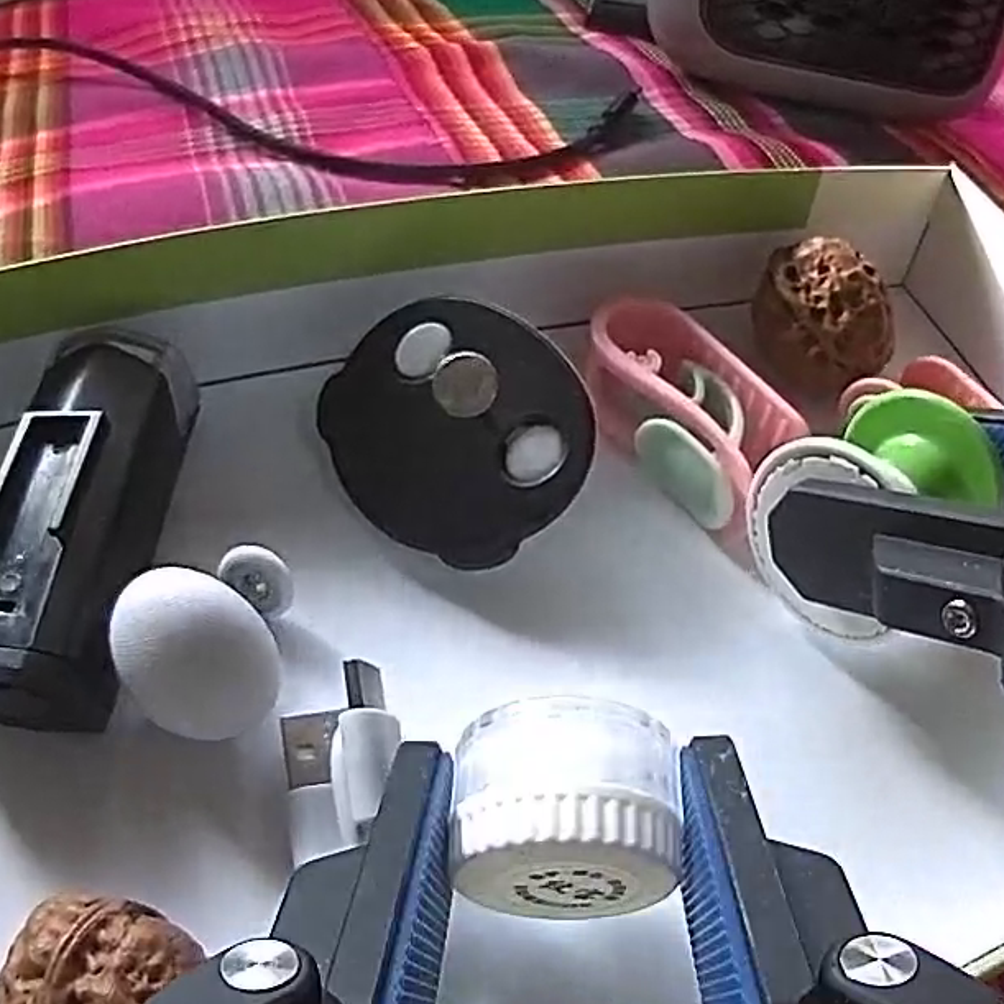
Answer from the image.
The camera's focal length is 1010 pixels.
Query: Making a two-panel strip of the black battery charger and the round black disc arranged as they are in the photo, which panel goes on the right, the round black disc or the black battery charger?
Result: the round black disc
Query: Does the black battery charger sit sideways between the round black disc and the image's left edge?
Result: yes
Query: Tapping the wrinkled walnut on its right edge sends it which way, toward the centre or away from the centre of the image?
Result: away from the centre
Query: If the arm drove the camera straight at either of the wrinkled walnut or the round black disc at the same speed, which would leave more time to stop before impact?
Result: the round black disc
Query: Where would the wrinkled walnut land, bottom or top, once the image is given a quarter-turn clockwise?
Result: top
